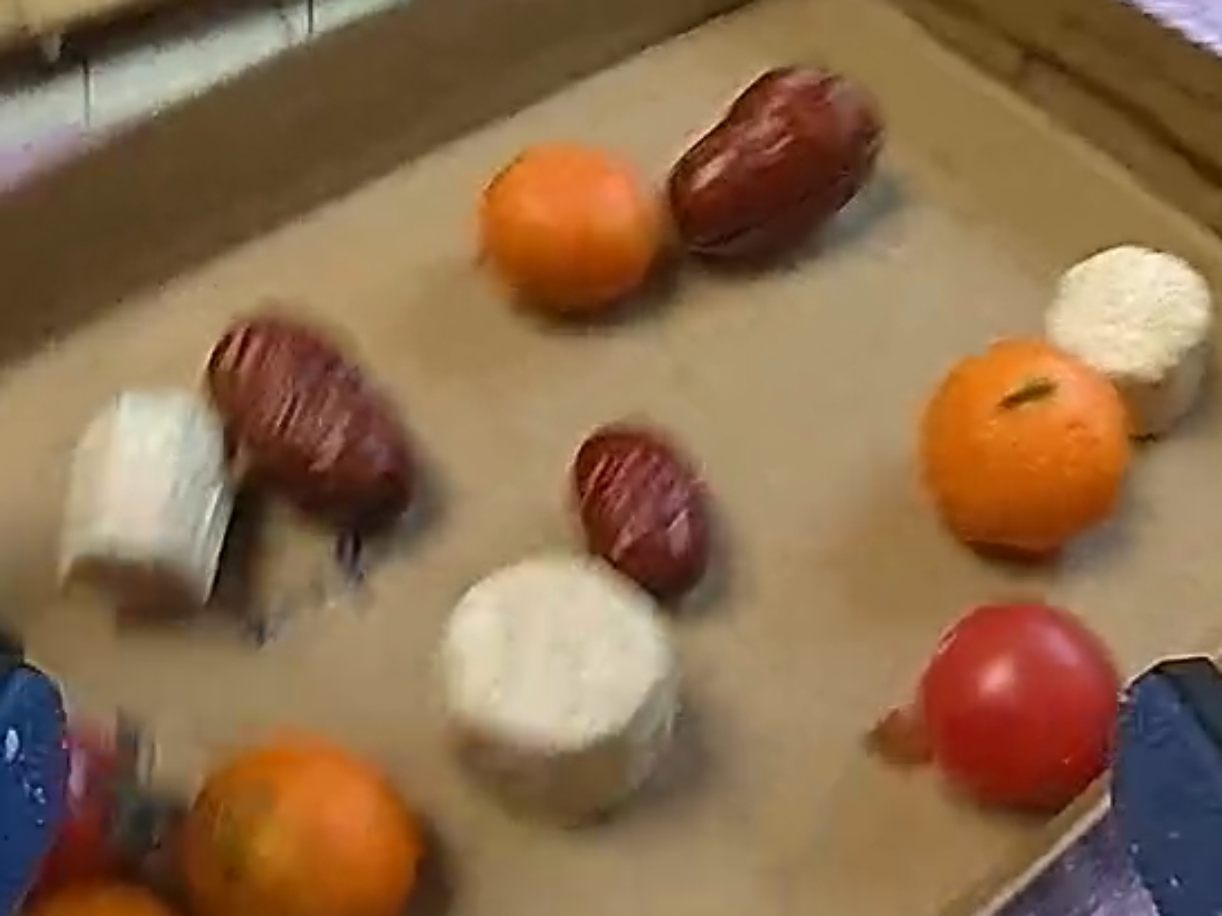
Q: If the picture were mirrored top-to-bottom, would the red fruit at (1022, 687) then sit nearer the bottom edge than the orange at (1022, 436)?
A: no
Q: For someone standing in front of the camera and facing it, is the red fruit at (1022, 687) to their left or right?
A: left
Q: If the items were numbered upward starting from the bottom of the picture, which of the red fruit at (1022, 687) or the orange at (1022, 436) gets the smaller number?
A: the red fruit
